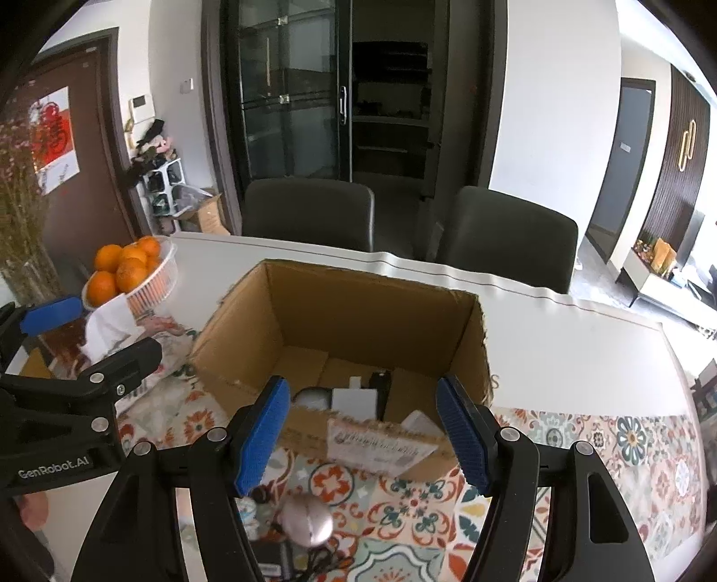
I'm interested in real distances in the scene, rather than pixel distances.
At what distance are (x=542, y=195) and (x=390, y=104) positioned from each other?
8.154 feet

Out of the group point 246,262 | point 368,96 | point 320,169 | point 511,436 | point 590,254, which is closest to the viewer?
point 511,436

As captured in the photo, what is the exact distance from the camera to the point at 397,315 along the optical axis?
0.292m

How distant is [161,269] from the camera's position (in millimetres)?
435

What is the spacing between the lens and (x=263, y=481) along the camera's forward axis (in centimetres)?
25.4

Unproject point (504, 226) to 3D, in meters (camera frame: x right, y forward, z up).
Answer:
(0.370, 0.629, 0.213)

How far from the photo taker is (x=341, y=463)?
258mm

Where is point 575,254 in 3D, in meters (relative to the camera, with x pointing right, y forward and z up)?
(0.580, 0.577, 0.147)

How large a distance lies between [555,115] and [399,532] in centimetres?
147.5

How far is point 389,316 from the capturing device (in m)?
0.295

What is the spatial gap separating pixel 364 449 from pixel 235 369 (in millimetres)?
159

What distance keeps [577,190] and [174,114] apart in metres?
2.408

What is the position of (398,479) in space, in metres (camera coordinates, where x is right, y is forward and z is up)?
(0.040, 0.263, -0.190)

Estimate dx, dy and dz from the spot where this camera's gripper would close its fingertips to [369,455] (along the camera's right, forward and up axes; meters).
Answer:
(0.005, 0.079, -0.087)

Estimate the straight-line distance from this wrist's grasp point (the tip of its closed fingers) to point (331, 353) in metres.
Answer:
0.246

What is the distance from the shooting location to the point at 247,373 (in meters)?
0.292

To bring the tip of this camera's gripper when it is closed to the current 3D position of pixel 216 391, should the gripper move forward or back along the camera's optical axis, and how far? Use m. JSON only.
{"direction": "forward", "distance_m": 0.083}

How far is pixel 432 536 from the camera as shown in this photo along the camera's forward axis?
21.1 cm

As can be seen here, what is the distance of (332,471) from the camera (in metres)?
0.270

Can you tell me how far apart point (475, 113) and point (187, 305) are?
146.1 cm

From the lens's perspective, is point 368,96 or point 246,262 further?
point 368,96

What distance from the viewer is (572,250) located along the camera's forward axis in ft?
1.884

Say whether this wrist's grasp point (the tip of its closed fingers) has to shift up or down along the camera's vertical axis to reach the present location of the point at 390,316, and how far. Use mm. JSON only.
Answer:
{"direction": "up", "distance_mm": 27}

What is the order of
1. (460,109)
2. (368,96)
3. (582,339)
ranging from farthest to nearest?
(368,96) > (460,109) > (582,339)

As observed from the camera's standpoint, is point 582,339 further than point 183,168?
No

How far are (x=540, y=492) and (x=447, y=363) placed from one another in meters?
0.216

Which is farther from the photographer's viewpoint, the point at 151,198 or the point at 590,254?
the point at 590,254
